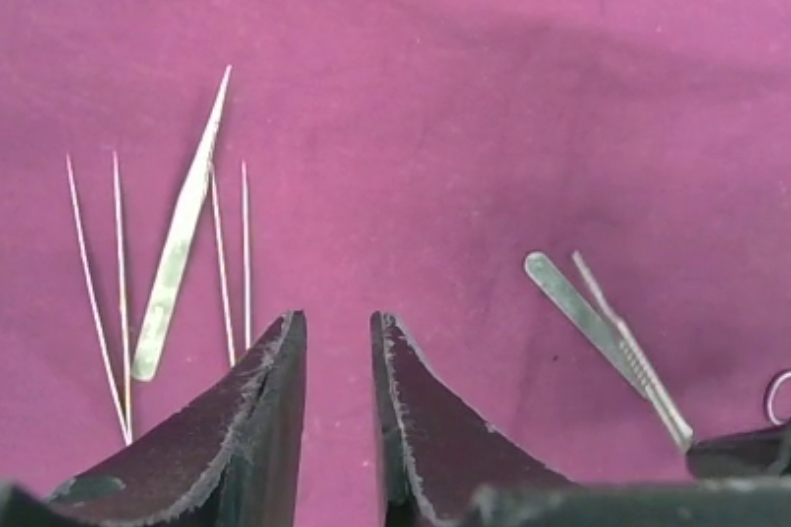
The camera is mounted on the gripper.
To grab the thin silver instrument at (542, 272), do I steer left or right?
right
Robot self-check: advance 3 inches in gripper direction; still short of the scissors at (788, 376)?
yes
In order to align with the scissors at (788, 376), should the arm translate left or right?
right
What distance separates the thin silver instrument at (542, 272) from the camera?
around 13.2 inches
Relative to the hand, does the maroon cloth at (512, 32) fall on the left or right?
right
How far does the hand need to go straight ahead to be even with the maroon cloth at (512, 32)?
around 7.0 inches
